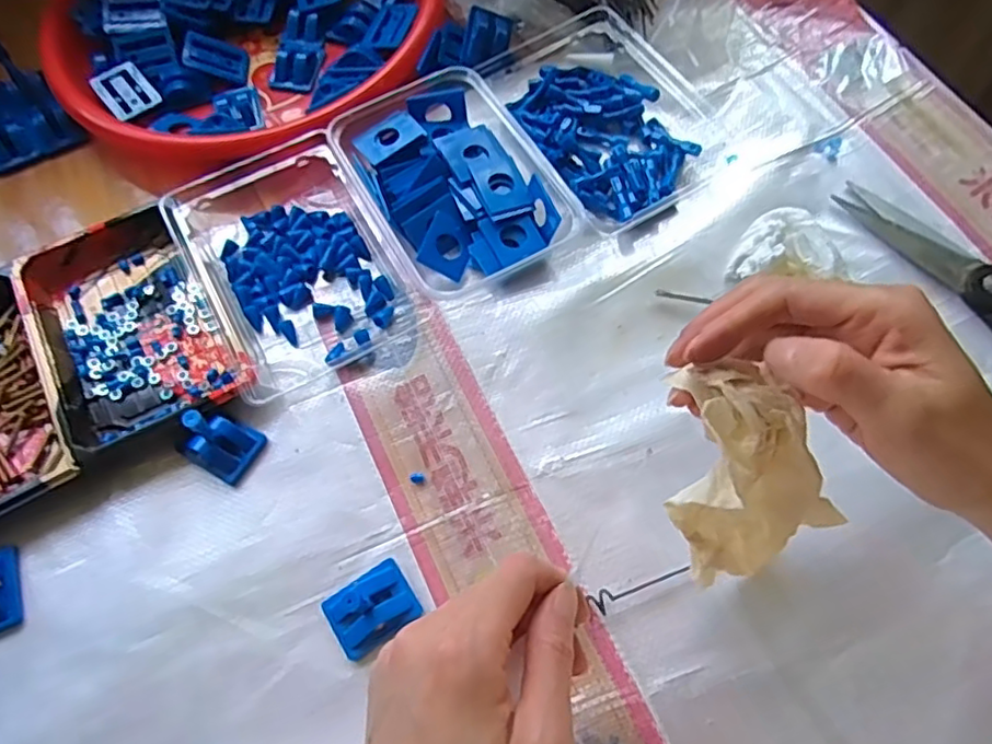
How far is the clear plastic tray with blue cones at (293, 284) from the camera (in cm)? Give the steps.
Edges: (276, 150), (375, 375)
Actual size ≈ 15.8 cm
Apparent size = √((375 − 276)² + (375 − 150)²) = 246 px
Focal length ≈ 670 px
Depth = focal length × actual size ÷ apparent size = 670 × 15.8 ÷ 246 = 43.0 cm
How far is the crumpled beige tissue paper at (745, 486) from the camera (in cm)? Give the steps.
Edges: (683, 366), (762, 568)
Actual size ≈ 9.8 cm
Apparent size = √((762 − 683)² + (568 − 366)²) = 217 px
Depth = focal length × actual size ÷ apparent size = 670 × 9.8 ÷ 217 = 30.3 cm
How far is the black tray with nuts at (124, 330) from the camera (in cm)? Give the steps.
Edges: (84, 231), (160, 422)
Actual size ≈ 12.8 cm
Apparent size = √((160 − 84)² + (422 − 231)²) = 206 px
Depth = focal length × actual size ÷ apparent size = 670 × 12.8 ÷ 206 = 41.6 cm
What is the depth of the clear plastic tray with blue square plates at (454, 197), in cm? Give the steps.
Edges: (397, 91), (514, 274)
Actual size ≈ 14.3 cm
Apparent size = √((514 − 397)² + (274 − 91)²) = 217 px
Depth = focal length × actual size ÷ apparent size = 670 × 14.3 ÷ 217 = 44.2 cm
